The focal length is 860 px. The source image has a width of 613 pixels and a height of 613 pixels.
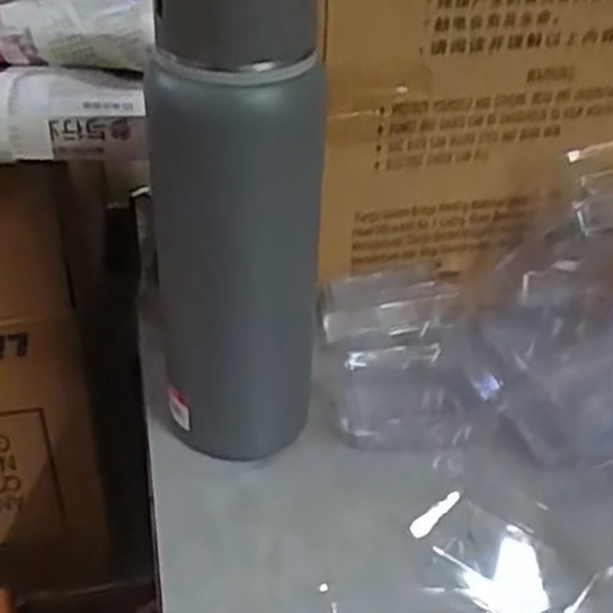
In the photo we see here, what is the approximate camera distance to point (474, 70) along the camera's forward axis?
0.516 m

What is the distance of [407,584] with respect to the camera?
0.418 metres

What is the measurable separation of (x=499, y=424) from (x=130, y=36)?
0.311 metres

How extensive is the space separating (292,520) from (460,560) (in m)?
0.091

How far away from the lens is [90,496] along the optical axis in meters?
0.758

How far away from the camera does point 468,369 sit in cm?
56.2

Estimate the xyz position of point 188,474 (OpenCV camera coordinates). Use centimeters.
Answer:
(-6.7, 9.7, 48.3)

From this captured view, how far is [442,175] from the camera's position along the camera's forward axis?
0.550m

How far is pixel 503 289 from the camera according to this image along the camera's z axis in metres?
0.562

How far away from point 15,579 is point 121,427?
0.658ft

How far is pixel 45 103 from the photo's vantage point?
48.0 centimetres

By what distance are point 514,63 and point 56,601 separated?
0.625m

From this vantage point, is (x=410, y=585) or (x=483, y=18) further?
(x=483, y=18)

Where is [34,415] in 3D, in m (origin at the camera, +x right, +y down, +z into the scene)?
(-0.219, 0.088, 0.685)

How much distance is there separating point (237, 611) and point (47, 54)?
0.335 m

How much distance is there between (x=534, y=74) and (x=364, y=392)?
21.3 centimetres

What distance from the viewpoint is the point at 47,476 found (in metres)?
0.729

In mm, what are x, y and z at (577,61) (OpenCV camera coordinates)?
(159, -141, 531)

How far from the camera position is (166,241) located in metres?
0.498

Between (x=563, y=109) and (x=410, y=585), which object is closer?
(x=410, y=585)

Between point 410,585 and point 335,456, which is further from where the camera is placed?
point 335,456
